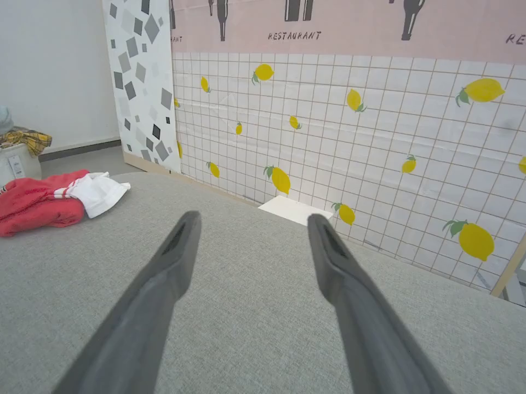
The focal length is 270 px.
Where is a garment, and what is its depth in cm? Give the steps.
Pixel: (24, 208)
Endpoints: (23, 178), (32, 229)
Size in pixels = sqrt((32 - 23)^2 + (229 - 178)^2) = 52 px
Physical size ≈ 6.9 cm
Depth = focal length * physical size / size in pixels = 270 * 6.9 / 52 = 35.8 cm
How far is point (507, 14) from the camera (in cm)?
52.3
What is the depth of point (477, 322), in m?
0.26
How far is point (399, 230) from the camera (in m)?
0.80
